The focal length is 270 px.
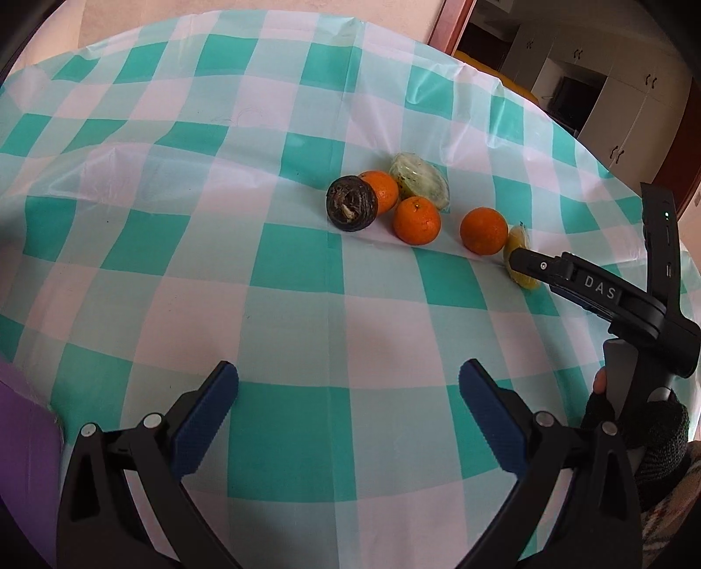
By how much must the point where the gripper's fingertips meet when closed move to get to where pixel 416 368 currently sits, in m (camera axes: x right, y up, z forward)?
(0.038, -0.011, 0.014)

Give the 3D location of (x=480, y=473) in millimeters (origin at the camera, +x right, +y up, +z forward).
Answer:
(72, -103, 110)

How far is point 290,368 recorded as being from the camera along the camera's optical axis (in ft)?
0.418

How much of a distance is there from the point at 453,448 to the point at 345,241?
154 millimetres

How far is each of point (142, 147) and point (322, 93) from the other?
0.175 meters

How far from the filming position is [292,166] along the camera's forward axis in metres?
0.221

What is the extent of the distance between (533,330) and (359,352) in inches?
6.32

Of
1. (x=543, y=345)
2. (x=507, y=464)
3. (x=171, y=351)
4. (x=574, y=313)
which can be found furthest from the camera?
(x=574, y=313)

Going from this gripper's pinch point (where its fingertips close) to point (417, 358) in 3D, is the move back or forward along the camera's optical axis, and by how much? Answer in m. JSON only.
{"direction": "forward", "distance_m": 0.019}

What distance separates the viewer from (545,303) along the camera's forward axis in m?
0.220

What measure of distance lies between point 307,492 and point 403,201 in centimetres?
19.9

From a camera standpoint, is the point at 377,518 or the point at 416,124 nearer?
the point at 377,518

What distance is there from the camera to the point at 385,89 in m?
0.223

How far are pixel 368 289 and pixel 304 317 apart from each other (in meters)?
0.047

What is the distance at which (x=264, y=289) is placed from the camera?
0.498ft

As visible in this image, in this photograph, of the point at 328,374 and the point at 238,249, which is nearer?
the point at 328,374

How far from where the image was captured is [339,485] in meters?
0.097

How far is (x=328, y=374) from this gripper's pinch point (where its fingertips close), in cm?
1.3

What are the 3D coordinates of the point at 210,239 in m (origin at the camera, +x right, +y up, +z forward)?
(-0.094, 0.033, 0.165)

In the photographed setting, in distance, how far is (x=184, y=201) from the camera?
174 millimetres

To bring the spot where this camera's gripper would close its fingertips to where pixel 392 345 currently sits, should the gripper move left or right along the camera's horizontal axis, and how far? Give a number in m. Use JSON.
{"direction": "right", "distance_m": 0.025}

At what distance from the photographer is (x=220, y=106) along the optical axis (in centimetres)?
19.5

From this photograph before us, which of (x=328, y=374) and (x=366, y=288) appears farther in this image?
(x=366, y=288)

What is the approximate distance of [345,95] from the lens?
22.0 centimetres

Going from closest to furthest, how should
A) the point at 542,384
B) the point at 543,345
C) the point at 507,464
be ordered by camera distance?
the point at 507,464, the point at 542,384, the point at 543,345

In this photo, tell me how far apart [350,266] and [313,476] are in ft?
0.424

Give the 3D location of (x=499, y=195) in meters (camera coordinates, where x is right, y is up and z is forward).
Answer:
(0.169, 0.105, 0.258)
